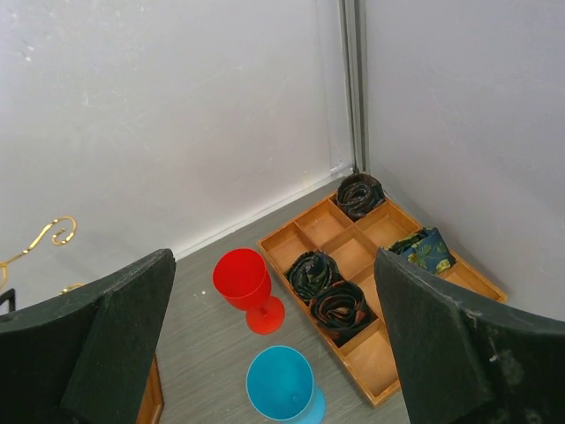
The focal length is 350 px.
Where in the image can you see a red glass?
(242, 281)

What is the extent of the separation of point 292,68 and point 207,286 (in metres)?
0.45

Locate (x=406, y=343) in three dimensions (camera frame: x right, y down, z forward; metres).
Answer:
(0.042, 0.042, 0.113)

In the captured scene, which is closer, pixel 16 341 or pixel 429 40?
pixel 16 341

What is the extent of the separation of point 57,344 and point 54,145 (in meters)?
0.56

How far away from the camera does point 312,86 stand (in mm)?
641

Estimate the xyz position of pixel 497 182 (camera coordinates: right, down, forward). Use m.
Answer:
(0.290, -0.044, 0.453)

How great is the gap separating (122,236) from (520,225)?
675 mm

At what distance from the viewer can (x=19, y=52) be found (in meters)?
0.43

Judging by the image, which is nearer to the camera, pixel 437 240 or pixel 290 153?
pixel 437 240

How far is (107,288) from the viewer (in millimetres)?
98

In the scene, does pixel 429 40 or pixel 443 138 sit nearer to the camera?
pixel 429 40

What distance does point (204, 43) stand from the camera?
0.51 meters

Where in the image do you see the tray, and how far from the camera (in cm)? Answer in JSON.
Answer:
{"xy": [375, 362], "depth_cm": 54.8}

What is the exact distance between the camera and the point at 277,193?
0.79m

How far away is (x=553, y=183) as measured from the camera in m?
0.38

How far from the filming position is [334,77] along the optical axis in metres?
0.65

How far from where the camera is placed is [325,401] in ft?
1.76

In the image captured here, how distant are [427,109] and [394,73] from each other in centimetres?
8.5
